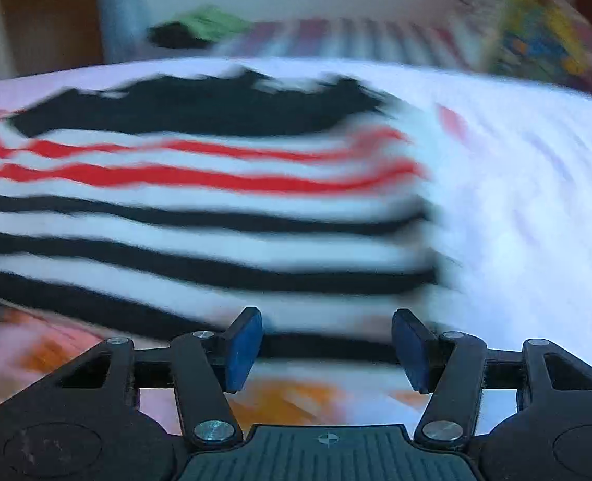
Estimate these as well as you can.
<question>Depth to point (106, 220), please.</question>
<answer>8.9 inches</answer>
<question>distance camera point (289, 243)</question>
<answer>8.0 inches</answer>
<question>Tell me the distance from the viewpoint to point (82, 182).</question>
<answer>10.1 inches</answer>
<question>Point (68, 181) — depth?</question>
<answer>10.2 inches</answer>
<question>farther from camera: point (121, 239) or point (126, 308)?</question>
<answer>point (121, 239)</answer>
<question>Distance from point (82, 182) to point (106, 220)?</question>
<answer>2.2 inches</answer>
